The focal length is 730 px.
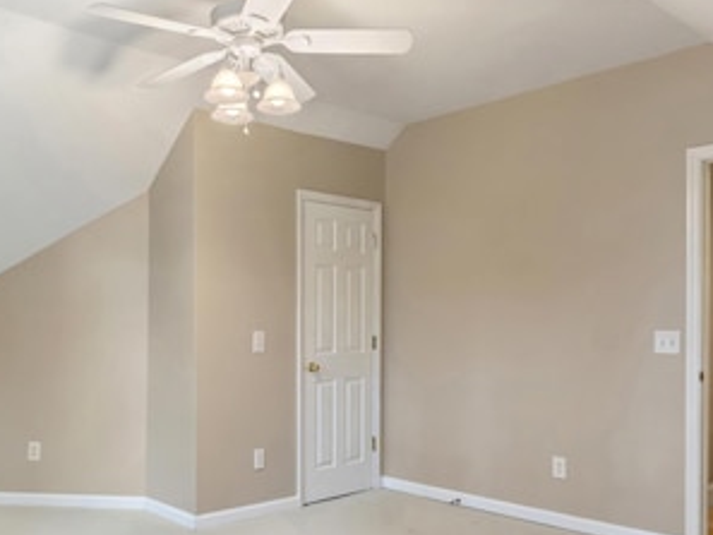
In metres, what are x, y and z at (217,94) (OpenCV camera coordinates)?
(-0.50, -0.61, 2.59)

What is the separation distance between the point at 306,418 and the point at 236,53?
8.27 ft

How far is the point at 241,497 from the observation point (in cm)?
412

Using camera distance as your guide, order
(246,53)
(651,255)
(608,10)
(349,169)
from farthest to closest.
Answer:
(349,169) > (651,255) > (608,10) > (246,53)

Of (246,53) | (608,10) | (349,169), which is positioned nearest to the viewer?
(246,53)

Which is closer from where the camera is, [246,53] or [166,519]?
[246,53]

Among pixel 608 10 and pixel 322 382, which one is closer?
pixel 608 10

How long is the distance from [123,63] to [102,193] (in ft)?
2.98

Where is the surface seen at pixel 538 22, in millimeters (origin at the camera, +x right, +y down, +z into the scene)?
(775, -1075, 3531)

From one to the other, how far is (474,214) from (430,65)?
3.58 feet

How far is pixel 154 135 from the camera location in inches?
160

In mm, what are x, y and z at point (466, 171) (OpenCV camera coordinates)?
(650, -584, 4798)

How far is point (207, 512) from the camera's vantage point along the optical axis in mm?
3931

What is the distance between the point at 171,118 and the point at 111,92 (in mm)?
418

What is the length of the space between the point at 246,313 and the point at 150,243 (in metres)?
0.77

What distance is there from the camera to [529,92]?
453 cm

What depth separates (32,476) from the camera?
4.23 m

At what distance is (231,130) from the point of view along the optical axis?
423 cm

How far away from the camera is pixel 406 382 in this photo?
196 inches

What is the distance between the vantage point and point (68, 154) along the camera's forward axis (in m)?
3.85

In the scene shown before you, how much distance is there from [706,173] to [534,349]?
1240 millimetres

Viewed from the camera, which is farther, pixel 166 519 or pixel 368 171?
pixel 368 171

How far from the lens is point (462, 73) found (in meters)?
4.16
